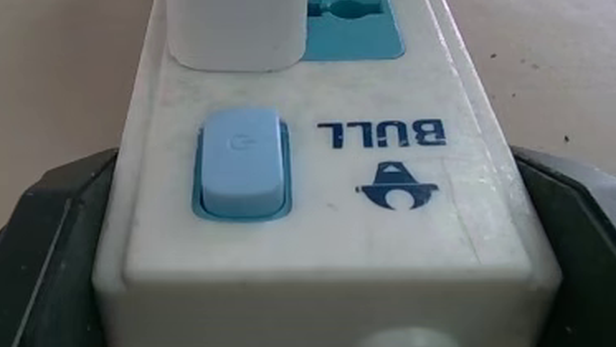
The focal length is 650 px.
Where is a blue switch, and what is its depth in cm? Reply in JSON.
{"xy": [243, 177], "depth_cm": 8.4}
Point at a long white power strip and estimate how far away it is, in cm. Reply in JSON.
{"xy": [405, 255], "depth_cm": 7.9}
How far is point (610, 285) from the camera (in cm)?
6.8
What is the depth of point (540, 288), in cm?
7.6
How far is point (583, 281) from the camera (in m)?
0.073
